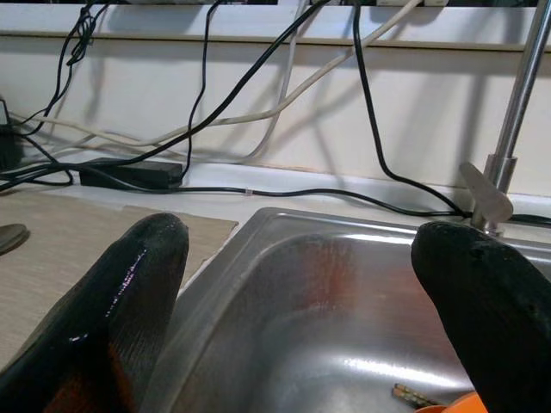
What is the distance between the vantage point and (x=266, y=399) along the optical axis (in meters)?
0.334

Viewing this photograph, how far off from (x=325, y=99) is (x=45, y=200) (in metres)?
0.370

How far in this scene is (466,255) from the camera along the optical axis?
77 millimetres

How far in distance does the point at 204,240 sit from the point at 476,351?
0.929ft

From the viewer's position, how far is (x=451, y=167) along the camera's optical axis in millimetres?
447

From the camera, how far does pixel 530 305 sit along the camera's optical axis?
6.1 centimetres

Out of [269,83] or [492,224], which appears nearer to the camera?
[492,224]

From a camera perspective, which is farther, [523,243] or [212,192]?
[212,192]

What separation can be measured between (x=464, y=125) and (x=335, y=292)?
10.34 inches

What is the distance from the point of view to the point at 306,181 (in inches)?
19.09

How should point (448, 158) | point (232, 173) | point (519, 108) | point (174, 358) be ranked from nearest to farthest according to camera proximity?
point (174, 358) < point (519, 108) < point (448, 158) < point (232, 173)

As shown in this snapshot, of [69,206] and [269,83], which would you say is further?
[269,83]

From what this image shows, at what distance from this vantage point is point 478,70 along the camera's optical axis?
0.408 meters

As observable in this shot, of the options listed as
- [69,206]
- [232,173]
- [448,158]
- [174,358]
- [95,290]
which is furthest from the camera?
[232,173]

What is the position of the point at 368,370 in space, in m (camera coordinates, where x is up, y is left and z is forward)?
(-0.200, -0.108, 0.403)

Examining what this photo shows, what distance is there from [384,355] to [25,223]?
1.377 feet

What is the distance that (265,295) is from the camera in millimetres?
324

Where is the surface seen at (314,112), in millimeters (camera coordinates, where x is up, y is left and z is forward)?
(119, -52, 463)

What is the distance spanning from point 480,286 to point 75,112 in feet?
1.971

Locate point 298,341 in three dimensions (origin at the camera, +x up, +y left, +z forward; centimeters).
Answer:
(-15.8, -2.5, 38.6)

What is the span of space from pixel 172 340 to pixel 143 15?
425mm

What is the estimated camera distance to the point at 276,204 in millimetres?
456

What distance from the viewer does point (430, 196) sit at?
44.7cm
